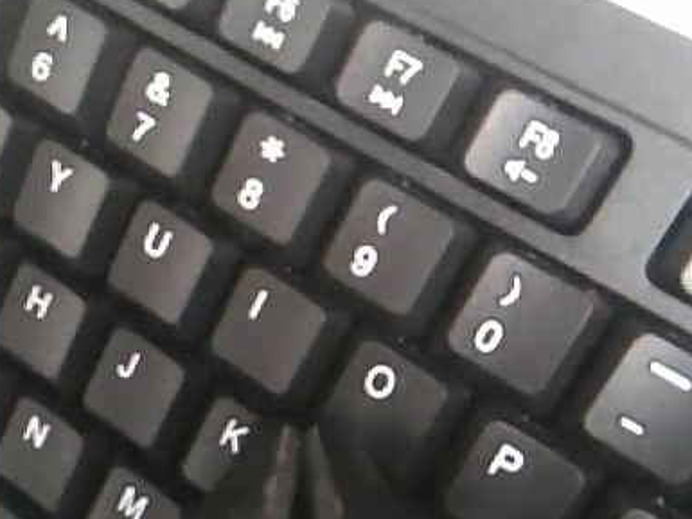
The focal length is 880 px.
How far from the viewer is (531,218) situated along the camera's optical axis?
114mm

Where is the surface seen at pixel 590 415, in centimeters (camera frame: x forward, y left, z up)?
(11.1, -3.0, -1.9)

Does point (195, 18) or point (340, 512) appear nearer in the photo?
point (340, 512)

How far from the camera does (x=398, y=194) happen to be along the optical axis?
0.116 m

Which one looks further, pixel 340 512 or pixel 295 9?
pixel 295 9

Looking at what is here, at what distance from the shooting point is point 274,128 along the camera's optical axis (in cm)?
12.0

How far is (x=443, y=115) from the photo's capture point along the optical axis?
114 millimetres

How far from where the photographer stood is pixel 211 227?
0.127 metres

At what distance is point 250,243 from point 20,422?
0.049 m

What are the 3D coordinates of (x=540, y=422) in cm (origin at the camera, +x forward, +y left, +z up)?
(11.5, -2.5, -2.1)

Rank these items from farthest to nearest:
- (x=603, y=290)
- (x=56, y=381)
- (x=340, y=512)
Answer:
(x=56, y=381), (x=603, y=290), (x=340, y=512)

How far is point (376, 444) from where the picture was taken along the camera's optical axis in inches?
4.71

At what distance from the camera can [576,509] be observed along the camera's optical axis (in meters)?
0.113

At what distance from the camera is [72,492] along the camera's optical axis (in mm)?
137

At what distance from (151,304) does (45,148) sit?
29mm

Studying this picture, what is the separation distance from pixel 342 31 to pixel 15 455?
8.4 cm

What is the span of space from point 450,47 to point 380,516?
59 mm

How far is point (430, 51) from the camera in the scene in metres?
0.113

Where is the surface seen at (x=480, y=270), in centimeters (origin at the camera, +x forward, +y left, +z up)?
(11.4, -1.7, -0.1)

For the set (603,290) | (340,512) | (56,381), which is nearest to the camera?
(340,512)

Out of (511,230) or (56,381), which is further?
(56,381)

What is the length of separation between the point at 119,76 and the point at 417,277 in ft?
0.173

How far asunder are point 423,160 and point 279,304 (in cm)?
2.8
